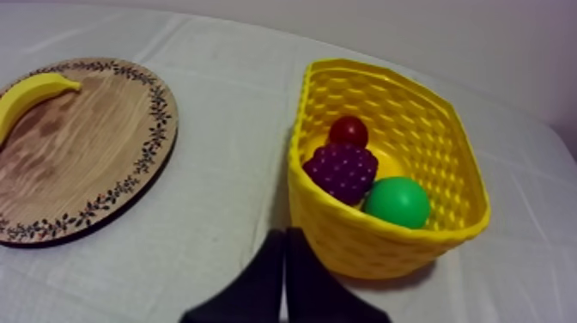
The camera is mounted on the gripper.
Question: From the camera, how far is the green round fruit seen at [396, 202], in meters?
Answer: Estimated at 0.309 meters.

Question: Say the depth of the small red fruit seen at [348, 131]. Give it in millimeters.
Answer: It's about 374 millimeters away.

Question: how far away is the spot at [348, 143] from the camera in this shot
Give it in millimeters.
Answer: The depth is 350 millimeters.

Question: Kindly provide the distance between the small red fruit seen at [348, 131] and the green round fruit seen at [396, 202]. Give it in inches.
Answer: I get 4.1 inches.

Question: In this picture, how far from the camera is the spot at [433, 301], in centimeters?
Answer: About 29.4 centimeters.

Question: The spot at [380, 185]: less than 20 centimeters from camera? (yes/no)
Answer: No.

